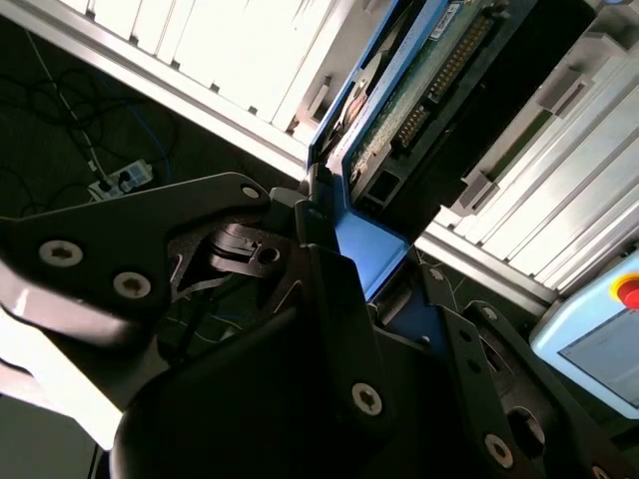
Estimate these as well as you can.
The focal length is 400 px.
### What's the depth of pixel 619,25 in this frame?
roughly 30 cm

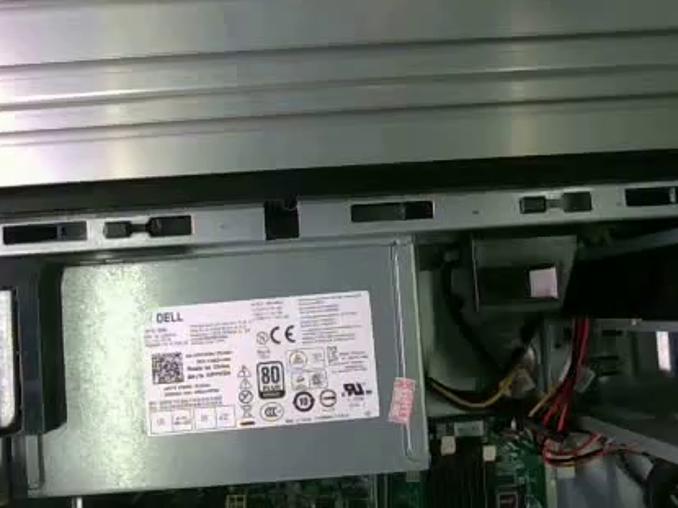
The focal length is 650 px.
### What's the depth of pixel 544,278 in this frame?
roughly 23 cm

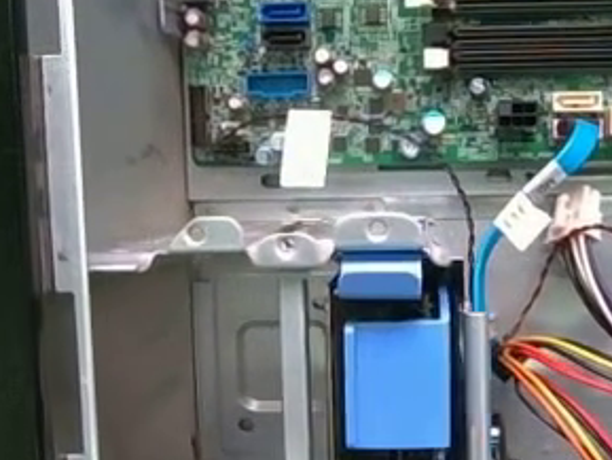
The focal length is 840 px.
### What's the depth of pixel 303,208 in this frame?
roughly 32 cm

